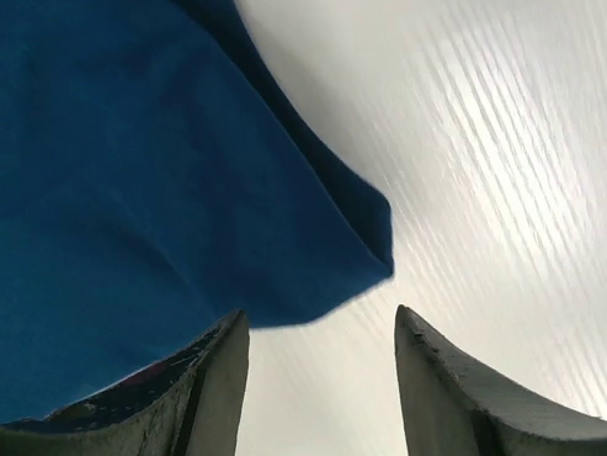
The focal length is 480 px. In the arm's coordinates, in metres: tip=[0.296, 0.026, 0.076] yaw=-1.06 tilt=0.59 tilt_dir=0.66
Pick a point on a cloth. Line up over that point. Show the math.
Cloth: at (139, 190)
Where the gripper would land: (337, 264)
Error right in the picture ≈ -0.081 m
Error up in the picture ≈ 0.029 m
Picture right, in the arm's axes = (cos(yaw), sin(yaw)) = (cos(-1.06), sin(-1.06)) = (0.489, -0.872)
Picture up, in the arm's axes = (-sin(yaw), cos(yaw)) = (0.872, 0.489)
Move = error right × picture right + error up × picture up = -0.081 × (0.489, -0.872) + 0.029 × (0.872, 0.489) = (-0.014, 0.085) m
New position = tip + move = (0.296, 0.026) + (-0.014, 0.085) = (0.282, 0.111) m
Length of the move = √((-0.014)² + 0.085²) = 0.086 m
Lined up already (within 0.02 m)? 0.086 ≥ 0.02, so no
